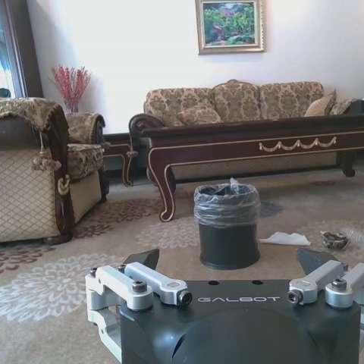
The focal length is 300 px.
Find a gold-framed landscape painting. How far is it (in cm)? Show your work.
Position in the image: (230, 25)
Endpoints: (197, 27), (263, 25)
Span in the image = sqrt((263 - 197)**2 + (27 - 25)**2) = 66 px
Physical span ~ 77.7 cm
Depth = focal length * physical span / span in the image = 300 * 77.7 / 66 = 353.2 cm
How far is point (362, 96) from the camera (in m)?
3.68
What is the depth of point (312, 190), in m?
2.12
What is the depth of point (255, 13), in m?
3.47
